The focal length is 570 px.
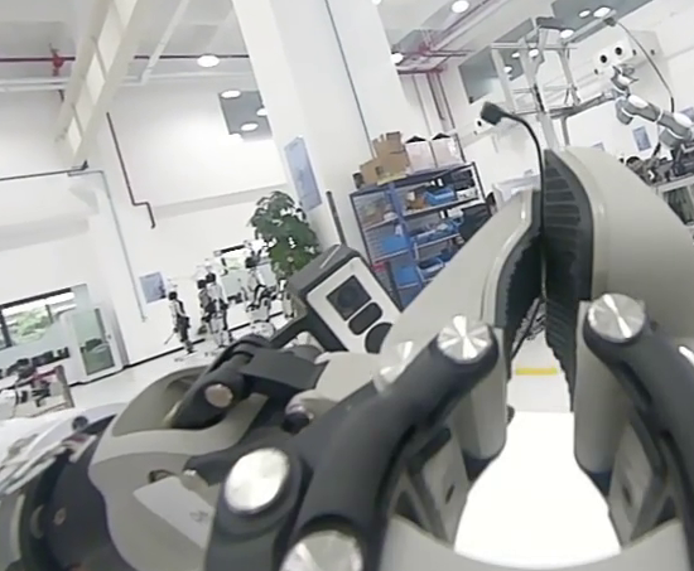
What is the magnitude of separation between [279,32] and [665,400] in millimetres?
5550

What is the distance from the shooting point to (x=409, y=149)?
4908mm

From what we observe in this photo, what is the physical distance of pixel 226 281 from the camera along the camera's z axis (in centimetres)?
704.8

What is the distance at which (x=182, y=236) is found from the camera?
25.907ft

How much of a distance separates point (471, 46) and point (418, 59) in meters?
0.74

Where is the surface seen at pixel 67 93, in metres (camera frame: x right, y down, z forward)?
(-3.232, -2.467, 8.133)

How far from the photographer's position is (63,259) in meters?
8.15

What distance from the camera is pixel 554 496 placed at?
620 mm

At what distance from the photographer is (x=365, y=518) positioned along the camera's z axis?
0.07 metres

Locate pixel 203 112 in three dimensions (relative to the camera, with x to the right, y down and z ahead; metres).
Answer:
(-1.733, -2.290, 7.967)

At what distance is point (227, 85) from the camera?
26.129ft

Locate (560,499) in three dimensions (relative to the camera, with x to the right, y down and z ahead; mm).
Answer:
(228, 228, 605)

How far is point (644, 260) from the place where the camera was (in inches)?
3.79

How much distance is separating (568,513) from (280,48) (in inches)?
204.30

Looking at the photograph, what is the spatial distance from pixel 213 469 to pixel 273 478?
0.15 m

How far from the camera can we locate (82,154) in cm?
814.8
